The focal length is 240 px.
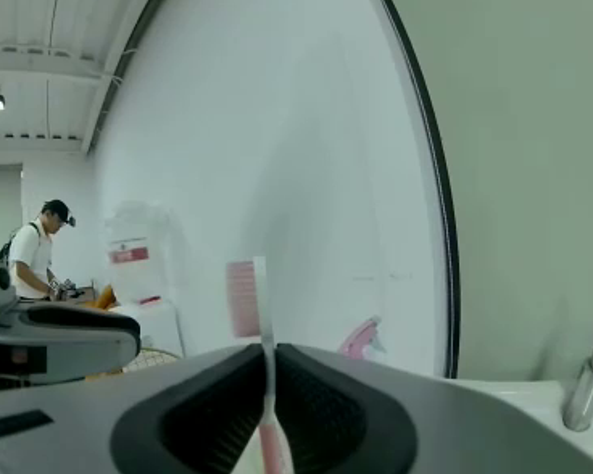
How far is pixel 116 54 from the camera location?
4.470ft

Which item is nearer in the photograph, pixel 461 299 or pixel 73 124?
pixel 461 299

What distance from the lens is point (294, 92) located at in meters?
0.518

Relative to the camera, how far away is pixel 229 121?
67.9 cm

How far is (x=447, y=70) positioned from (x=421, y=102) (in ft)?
0.316

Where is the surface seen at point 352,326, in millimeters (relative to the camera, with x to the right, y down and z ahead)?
(118, 187, 496)

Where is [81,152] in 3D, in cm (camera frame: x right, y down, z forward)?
(-346.3, -135.2, 291.6)

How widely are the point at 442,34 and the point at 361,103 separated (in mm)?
284

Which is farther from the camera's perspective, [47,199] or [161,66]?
[47,199]

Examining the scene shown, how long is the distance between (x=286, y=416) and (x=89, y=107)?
3.722 m

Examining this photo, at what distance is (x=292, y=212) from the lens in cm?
56.3

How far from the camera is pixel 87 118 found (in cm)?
238.7

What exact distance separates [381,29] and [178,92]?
35.84 inches

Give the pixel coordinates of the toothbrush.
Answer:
(263,471)

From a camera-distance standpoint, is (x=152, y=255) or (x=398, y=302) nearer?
(x=398, y=302)

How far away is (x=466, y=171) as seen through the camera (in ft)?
1.447

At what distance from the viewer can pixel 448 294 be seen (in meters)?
0.476

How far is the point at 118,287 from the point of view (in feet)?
3.179
